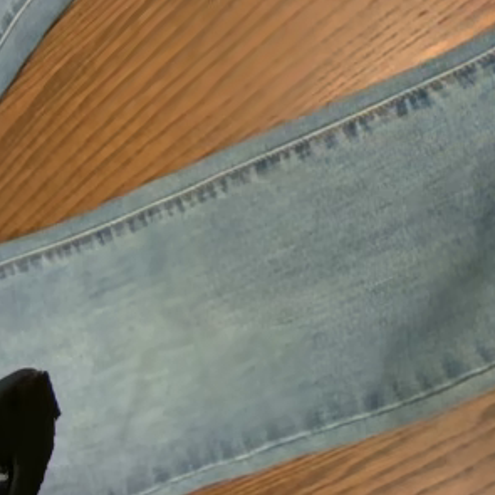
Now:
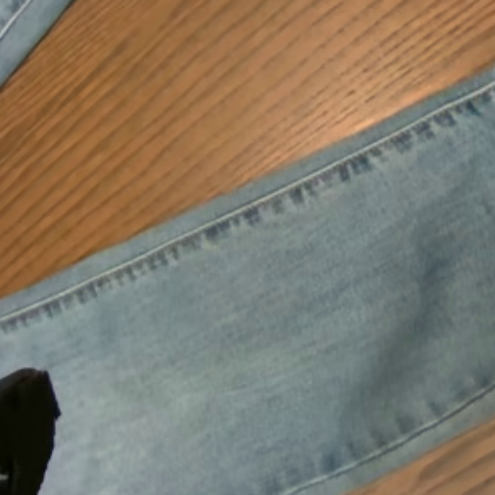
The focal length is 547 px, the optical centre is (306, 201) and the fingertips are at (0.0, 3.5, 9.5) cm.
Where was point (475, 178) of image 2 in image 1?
out of view
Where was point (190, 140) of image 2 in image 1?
[251, 65]
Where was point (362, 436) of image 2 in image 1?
[407, 378]
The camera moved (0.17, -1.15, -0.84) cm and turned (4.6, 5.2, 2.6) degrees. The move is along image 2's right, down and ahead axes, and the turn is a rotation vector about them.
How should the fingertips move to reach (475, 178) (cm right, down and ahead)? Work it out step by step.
In image 1: out of view, so can't triangulate
Estimated depth ≈ 26.5 cm
Right of the camera = (x - centre x) × depth / focal length = (475 - 306) × 26.5 / 547 = 8.2 cm
Down from the camera = (y - centre y) × depth / focal length = (178 - 201) × 26.5 / 547 = -1.1 cm
From the fingertips = (right, down, depth) - fingertips = (8.2, -1.1, 26.5) - (0.0, 3.5, 9.5) = (8.2, -4.6, 17.0) cm
If I closed now, would that point be between the fingertips? no
